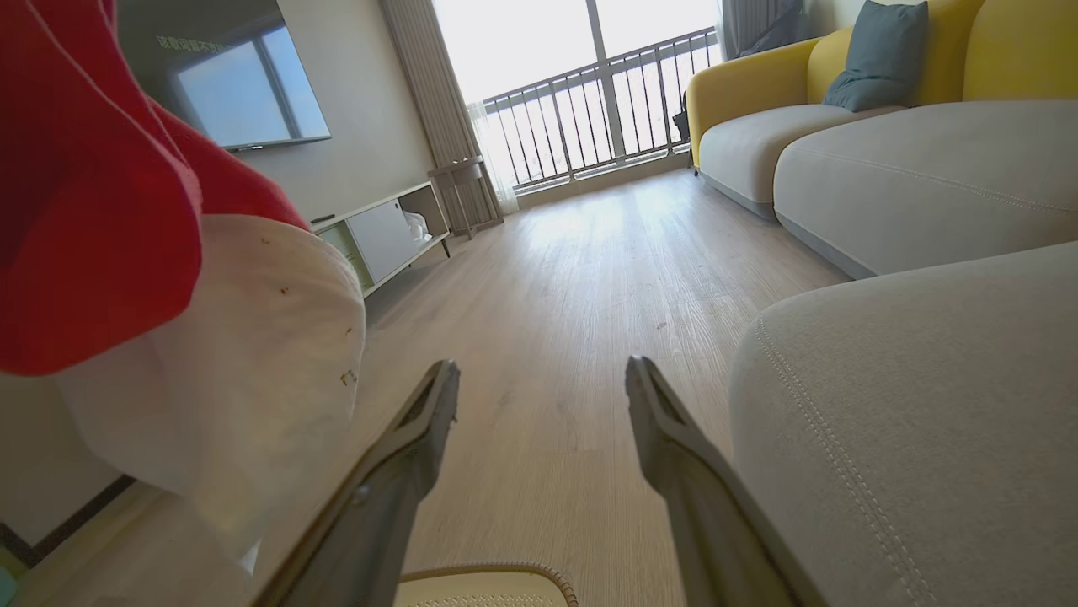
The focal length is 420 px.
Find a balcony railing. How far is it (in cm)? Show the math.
Pixel: (578, 123)
Opposite edges: (594, 63), (625, 163)
Apparent size = sqrt((625 - 594)^2 + (163 - 63)^2) = 105 px
Physical size: about 81.3 cm
Distance = focal length * physical size / apparent size = 420 * 81.3 / 105 = 325.2 cm
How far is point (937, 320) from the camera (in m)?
0.338
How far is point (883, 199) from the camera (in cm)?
84.1
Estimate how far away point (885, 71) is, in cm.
135.3
